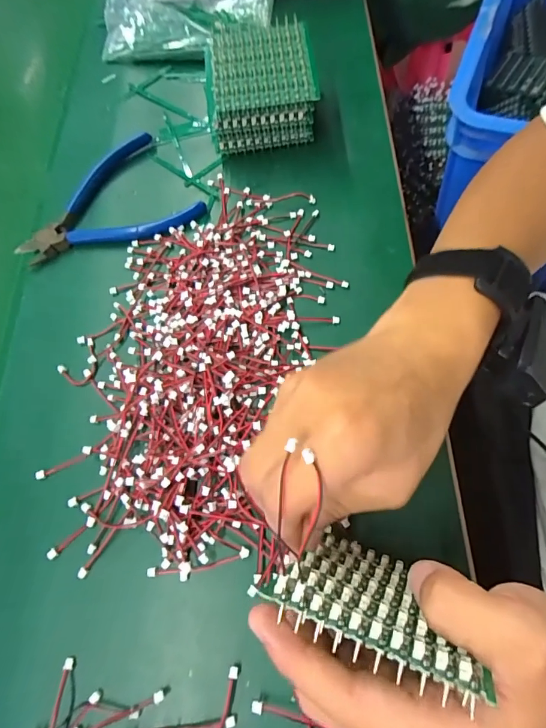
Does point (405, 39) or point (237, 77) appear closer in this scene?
point (237, 77)

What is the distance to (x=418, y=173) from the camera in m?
0.669

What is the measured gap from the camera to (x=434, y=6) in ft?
2.600

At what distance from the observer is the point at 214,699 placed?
22.4 cm

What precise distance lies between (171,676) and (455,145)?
0.519 metres

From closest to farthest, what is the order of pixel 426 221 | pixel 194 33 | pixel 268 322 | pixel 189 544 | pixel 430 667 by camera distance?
pixel 430 667 → pixel 189 544 → pixel 268 322 → pixel 194 33 → pixel 426 221

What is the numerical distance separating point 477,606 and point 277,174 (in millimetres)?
324

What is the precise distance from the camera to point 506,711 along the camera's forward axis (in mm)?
141

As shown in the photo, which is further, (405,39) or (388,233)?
(405,39)

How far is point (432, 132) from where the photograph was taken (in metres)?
0.672

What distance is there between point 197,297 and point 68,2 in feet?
4.774

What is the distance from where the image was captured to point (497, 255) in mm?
216

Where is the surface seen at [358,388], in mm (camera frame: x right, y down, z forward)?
(35, 9, 168)

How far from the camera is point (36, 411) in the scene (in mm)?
358

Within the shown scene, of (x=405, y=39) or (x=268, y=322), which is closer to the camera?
(x=268, y=322)

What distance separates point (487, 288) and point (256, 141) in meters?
0.237

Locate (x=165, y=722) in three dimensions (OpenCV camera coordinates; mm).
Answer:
(-54, 181, 225)

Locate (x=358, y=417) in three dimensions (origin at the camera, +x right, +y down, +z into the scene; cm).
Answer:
(3.3, 1.9, 15.8)

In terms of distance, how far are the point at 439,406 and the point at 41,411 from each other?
316mm

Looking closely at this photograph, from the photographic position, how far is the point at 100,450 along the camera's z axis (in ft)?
0.914

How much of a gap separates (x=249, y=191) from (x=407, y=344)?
8.45 inches

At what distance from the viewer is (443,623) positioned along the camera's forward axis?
5.79 inches

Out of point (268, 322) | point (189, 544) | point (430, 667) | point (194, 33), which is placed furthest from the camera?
point (194, 33)
